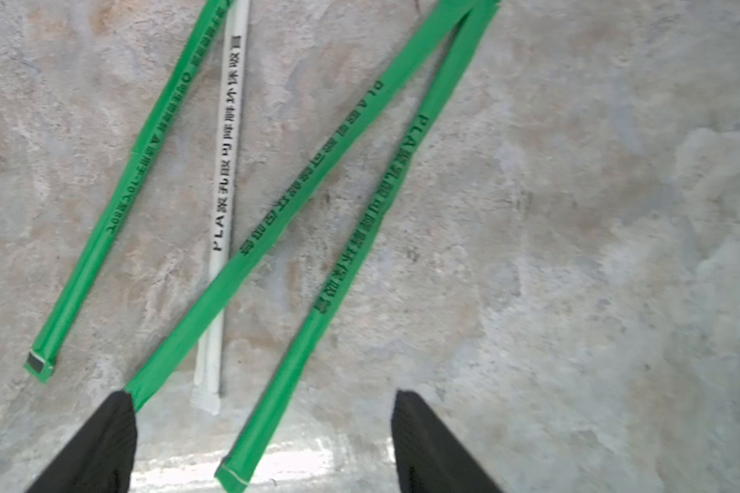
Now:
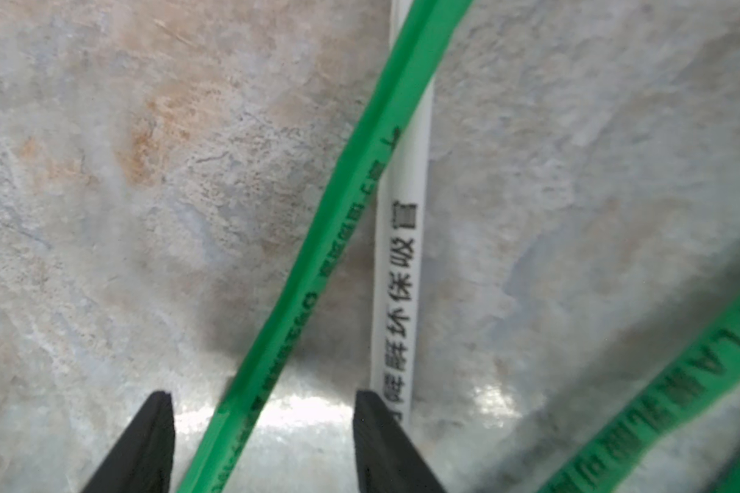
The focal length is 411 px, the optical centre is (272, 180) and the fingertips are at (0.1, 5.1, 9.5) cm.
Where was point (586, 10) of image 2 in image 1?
out of view
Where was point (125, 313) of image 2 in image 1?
[81, 110]
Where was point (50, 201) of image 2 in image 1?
[44, 44]
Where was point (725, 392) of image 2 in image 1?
[373, 122]
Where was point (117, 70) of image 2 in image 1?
out of view
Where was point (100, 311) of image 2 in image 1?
[65, 109]
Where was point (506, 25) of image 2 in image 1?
out of view
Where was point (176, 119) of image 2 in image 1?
[125, 1]
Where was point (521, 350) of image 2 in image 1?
[293, 119]
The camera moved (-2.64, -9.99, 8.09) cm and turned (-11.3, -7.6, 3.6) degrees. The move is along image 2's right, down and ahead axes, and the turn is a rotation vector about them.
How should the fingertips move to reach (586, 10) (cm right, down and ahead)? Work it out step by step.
Same point in image 1: out of view, so can't triangulate
Depth ≈ 8.3 cm
Right of the camera ≈ 6.4 cm
Down from the camera ≈ -3.2 cm
Offset = (right, down, depth) - fingertips = (6.4, -3.2, 8.3) - (0.1, 5.1, 9.5) = (6.3, -8.3, -1.2) cm
Would closing now pinch that exact spot? no
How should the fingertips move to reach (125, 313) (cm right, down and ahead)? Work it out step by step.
Same point in image 1: (81, 110)
Lens distortion: small
Without the rotation = (81, 110) rotated by (11.3, 7.6, -3.6) degrees = (130, 39)
Shift in y = 39 - 313 = -274 px
Pixels from centre = 39 - 180 = -141 px
Depth = (focal length · move down - pixels from centre · move ahead) / shift = (411 · (-9.99) - (-141) · 8.09) / (-274) = (-4105.89 - (-1140.69)) / (-274) = -2965.2 / (-274) = 10.8 cm
Right of the camera ≈ -3.8 cm
Down from the camera ≈ 3.3 cm
Offset = (right, down, depth) - fingertips = (-3.8, 3.3, 10.8) - (0.1, 5.1, 9.5) = (-3.9, -1.8, 1.3) cm
Would closing now pinch that exact spot? no
